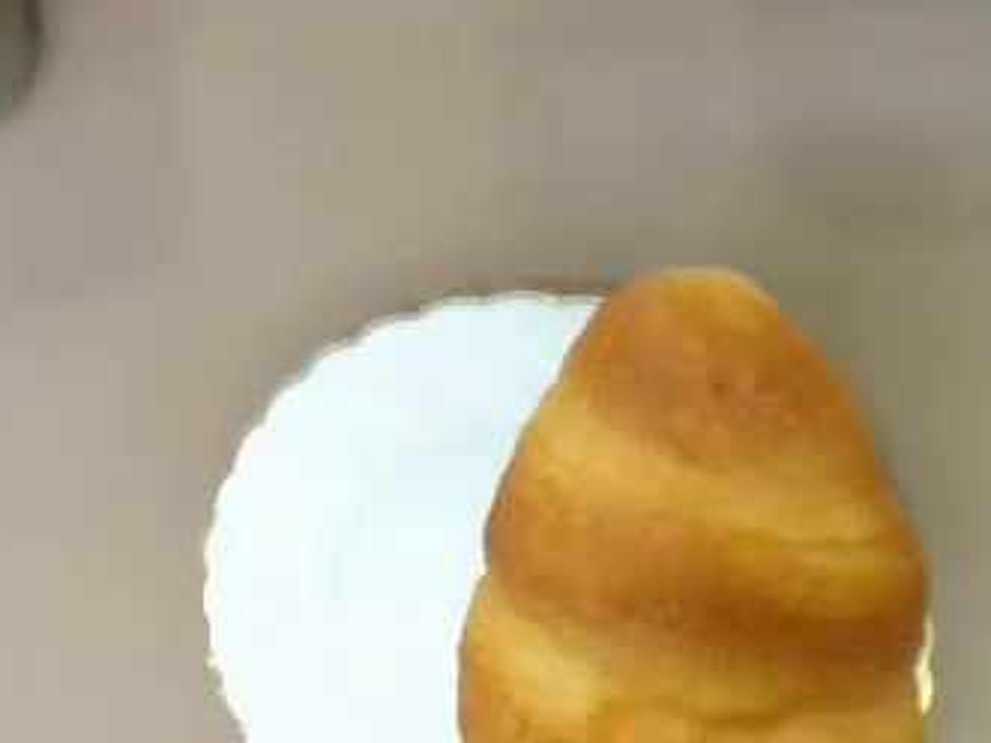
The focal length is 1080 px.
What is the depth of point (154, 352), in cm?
30.7
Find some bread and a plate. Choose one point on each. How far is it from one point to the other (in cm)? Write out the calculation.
Bread: pixel (690, 636), depth ≈ 9.5 cm
Plate: pixel (351, 504), depth ≈ 30.9 cm
Difference across the image ≈ 8.9 cm
Depth difference = 30.9 - 9.5 = 21.4 cm
Straight-line distance = √(difference across the image² + depth difference²) = √(8.9² + 21.4²) = 23.2 cm
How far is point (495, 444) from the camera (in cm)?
29.6
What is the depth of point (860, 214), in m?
0.264
